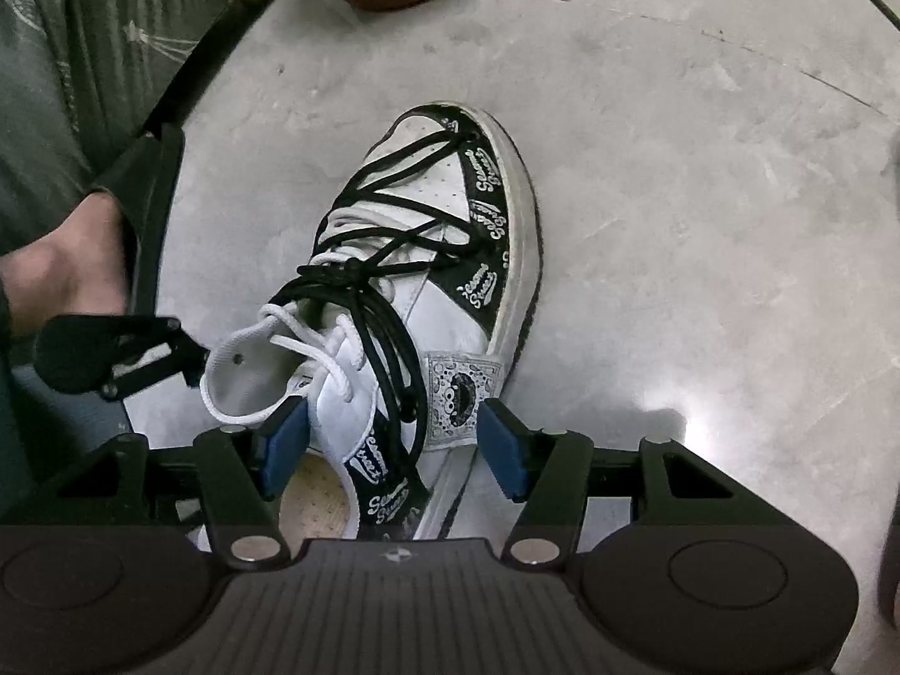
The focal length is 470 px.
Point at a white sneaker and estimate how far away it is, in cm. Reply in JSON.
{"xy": [401, 324], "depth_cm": 19.2}
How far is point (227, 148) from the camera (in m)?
0.44
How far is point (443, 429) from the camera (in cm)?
19.3
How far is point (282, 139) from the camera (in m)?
0.40
